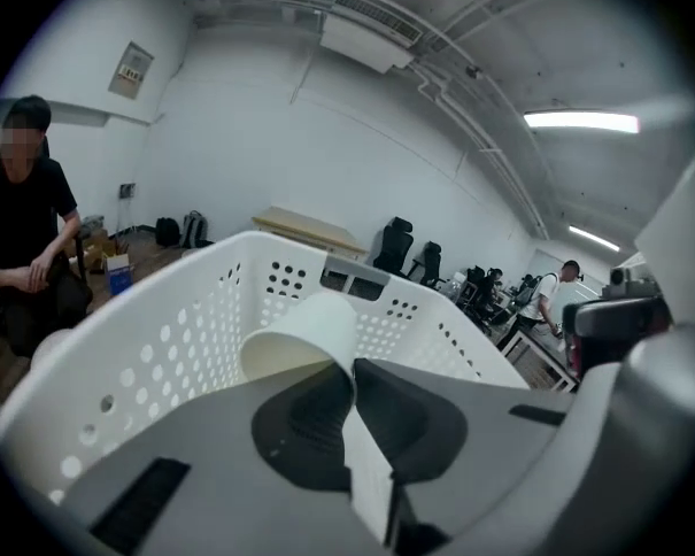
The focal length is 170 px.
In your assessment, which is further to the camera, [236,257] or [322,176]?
[322,176]

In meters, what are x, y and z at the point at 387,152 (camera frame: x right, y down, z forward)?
(0.551, -1.732, 2.042)

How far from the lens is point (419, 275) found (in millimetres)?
2994

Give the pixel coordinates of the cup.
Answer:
(295, 340)

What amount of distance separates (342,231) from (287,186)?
0.918m

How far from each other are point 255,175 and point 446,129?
290.4 centimetres

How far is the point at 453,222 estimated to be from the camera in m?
2.748

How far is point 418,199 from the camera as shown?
2.438 m

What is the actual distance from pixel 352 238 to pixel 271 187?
4.017ft

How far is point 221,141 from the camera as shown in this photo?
150.1cm

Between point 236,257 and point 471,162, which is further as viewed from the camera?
point 471,162

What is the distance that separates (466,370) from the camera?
0.151 meters

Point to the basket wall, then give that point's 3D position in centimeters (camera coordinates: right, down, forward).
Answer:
(194, 329), at (-10.9, 3.7, 9.8)

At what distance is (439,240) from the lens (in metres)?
2.852

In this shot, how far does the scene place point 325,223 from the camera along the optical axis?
86.05 inches

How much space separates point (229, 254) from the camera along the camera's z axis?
0.431 feet

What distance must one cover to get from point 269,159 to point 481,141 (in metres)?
2.958

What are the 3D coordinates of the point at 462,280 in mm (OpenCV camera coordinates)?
(335, 9, 454)

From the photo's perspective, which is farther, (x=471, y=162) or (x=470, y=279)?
(x=470, y=279)
